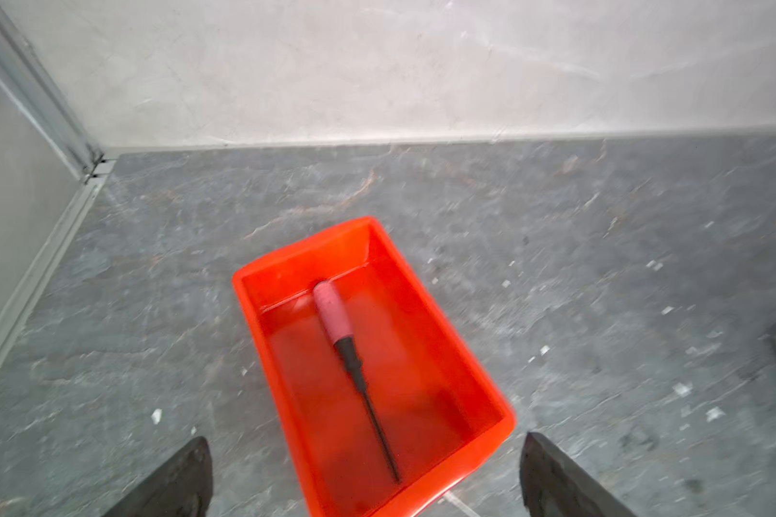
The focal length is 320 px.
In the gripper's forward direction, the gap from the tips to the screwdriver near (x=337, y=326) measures 6.6 inches.
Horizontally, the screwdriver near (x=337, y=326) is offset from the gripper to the left.
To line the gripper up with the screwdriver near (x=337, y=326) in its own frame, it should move 0.9 inches to the left and 2.8 inches down.
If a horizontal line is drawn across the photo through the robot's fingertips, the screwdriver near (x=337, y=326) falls above it.
